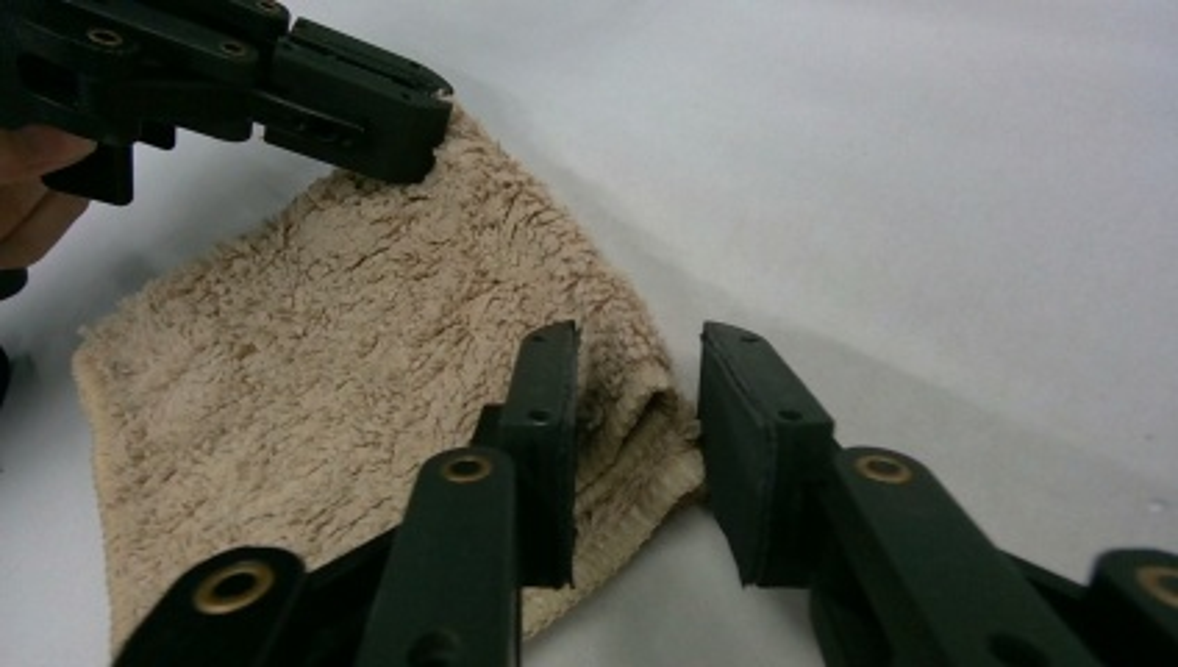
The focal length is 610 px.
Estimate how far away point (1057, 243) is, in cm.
10.6
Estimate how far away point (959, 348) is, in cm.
10.4
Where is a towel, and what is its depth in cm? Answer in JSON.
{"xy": [345, 365], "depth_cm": 13.0}
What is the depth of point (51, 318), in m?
0.214
